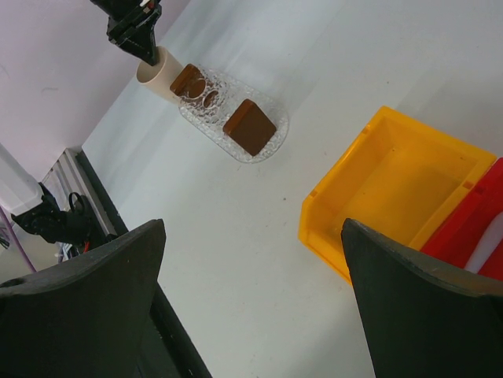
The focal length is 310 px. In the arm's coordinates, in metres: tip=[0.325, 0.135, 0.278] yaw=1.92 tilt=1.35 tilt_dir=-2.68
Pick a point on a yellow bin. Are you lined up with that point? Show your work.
Yellow bin: at (405, 173)
Where the gripper would land if lowered vertically: (359, 287)
Error right in the picture ≈ 0.076 m
Error up in the picture ≈ 0.128 m
Picture right, in the arm's axes = (cos(yaw), sin(yaw)) = (cos(1.92), sin(1.92)) = (-0.342, 0.940)
Picture up, in the arm's axes = (-sin(yaw), cos(yaw)) = (-0.940, -0.342)
Move = error right × picture right + error up × picture up = 0.076 × (-0.342, 0.940) + 0.128 × (-0.940, -0.342) = (-0.146, 0.028) m
Goal = tip + move = (0.325, 0.135) + (-0.146, 0.028) = (0.179, 0.163) m
Length of the move = √((-0.146)² + 0.028²) = 0.149 m
Lined up (within 0.02 m)? 0.149 ≥ 0.02, so no
